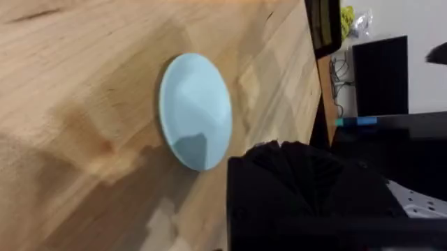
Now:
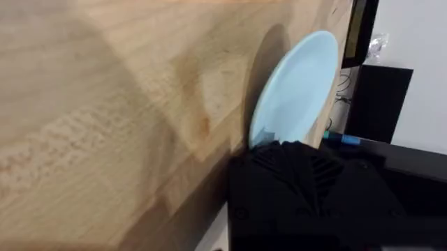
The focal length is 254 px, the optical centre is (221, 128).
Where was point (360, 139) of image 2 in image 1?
[377, 117]
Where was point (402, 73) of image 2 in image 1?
[396, 42]
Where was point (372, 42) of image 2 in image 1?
[357, 22]
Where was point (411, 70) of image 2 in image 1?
[405, 37]
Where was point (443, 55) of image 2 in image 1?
[432, 13]
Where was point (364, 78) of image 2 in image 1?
[360, 58]
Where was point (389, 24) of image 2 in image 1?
[367, 0]
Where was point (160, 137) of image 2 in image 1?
[55, 164]
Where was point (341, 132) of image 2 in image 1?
[355, 115]
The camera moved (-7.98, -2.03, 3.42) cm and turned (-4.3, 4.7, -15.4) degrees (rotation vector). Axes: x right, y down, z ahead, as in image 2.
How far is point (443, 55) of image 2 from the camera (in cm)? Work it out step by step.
Match in image 1: (432, 13)
Lens distortion: small
Corrected for the turn = (432, 13) rotated by (4.3, -4.7, 15.4) degrees = (428, 54)
Disparity in x = 428 - 443 = -15 px
Pixels from centre = 428 - 221 = 207 px
Depth = (focal length * move right - pixels from centre * move ahead) / disparity = (254 * (-7.98) - 207 * 3.42) / (-15) = (-2026.92 - 707.94) / (-15) = -2734.86 / (-15) = 182.3 cm
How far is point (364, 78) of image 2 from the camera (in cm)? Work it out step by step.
Match in image 1: (360, 58)
Lens distortion: small
Corrected for the turn = (360, 58) rotated by (4.3, -4.7, 15.4) degrees = (352, 77)
Disparity in x = 352 - 364 = -12 px
Pixels from centre = 352 - 221 = 131 px
Depth = (focal length * move right - pixels from centre * move ahead) / disparity = (254 * (-7.98) - 131 * 3.42) / (-12) = (-2026.92 - 448.02) / (-12) = -2474.94 / (-12) = 206.2 cm
